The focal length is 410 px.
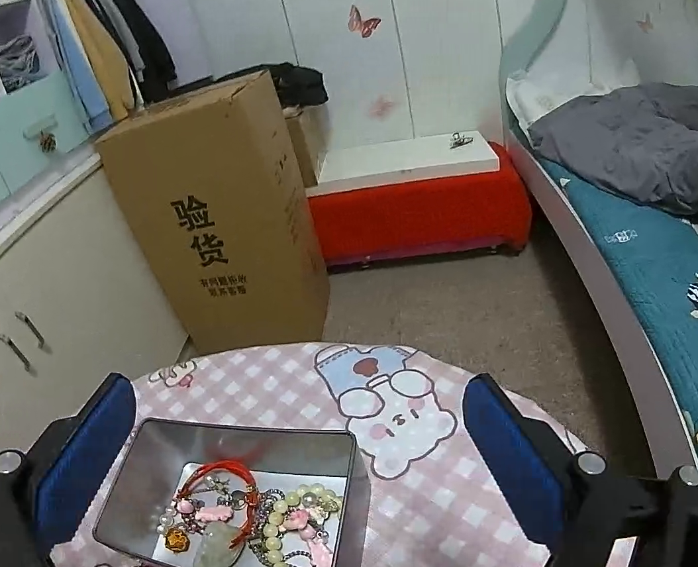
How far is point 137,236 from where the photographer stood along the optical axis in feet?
3.52

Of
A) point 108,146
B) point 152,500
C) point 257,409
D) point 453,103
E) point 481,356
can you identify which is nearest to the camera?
point 152,500

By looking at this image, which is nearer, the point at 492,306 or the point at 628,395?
the point at 628,395

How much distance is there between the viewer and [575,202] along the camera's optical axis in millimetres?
969

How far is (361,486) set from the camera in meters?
0.22

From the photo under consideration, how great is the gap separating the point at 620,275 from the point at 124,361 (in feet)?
4.13

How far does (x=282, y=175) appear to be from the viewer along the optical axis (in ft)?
3.55

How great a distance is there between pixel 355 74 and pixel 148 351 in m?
1.23

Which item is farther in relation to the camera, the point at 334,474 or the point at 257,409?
the point at 257,409

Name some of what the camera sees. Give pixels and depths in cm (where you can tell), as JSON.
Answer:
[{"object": "red cord", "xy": [216, 475]}, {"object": "pale bead bracelet", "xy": [299, 544]}, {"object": "pale green pendant", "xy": [220, 558], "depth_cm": 21.1}]

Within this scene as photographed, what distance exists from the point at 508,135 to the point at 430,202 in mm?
480

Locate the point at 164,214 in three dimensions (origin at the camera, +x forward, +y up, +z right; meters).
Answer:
(1.018, 0.186, -0.496)

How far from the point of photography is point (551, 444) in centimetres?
7.8

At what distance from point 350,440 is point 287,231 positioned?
0.90m

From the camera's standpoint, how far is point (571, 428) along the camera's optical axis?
924mm

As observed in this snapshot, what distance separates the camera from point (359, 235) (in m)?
1.44

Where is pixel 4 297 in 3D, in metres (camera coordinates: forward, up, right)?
(0.627, -0.039, -0.706)

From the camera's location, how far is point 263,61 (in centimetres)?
138.8
